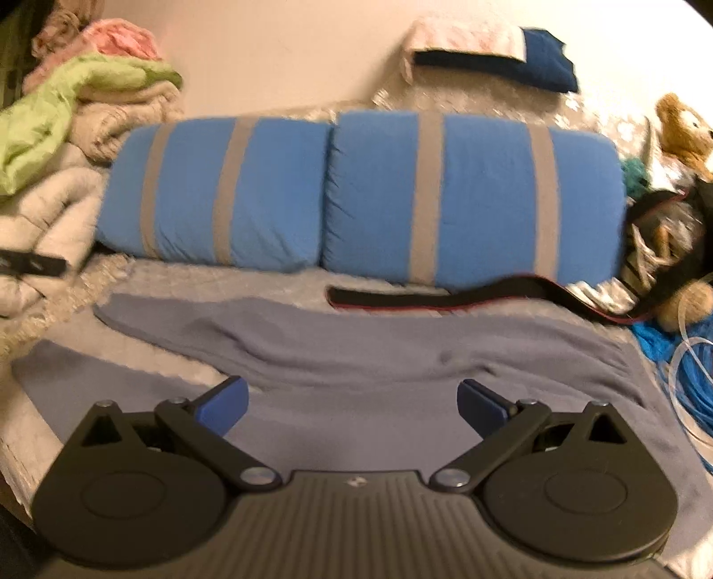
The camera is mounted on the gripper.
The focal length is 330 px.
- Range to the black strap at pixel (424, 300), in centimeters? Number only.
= 52.1
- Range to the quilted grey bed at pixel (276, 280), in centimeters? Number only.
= 59.2
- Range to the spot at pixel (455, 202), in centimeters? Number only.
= 52.7
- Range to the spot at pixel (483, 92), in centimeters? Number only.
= 56.5
